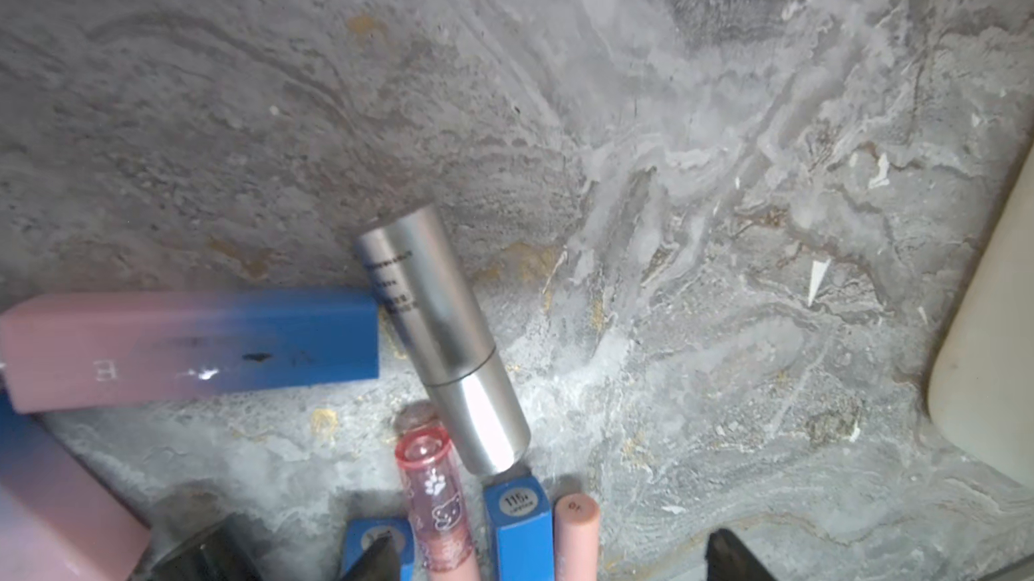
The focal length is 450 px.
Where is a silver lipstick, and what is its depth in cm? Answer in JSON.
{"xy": [438, 332], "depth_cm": 11.6}
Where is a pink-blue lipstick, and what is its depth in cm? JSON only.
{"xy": [189, 349], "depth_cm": 10.2}
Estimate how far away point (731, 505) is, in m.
0.21
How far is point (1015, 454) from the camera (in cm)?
19.6
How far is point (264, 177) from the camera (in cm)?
10.9
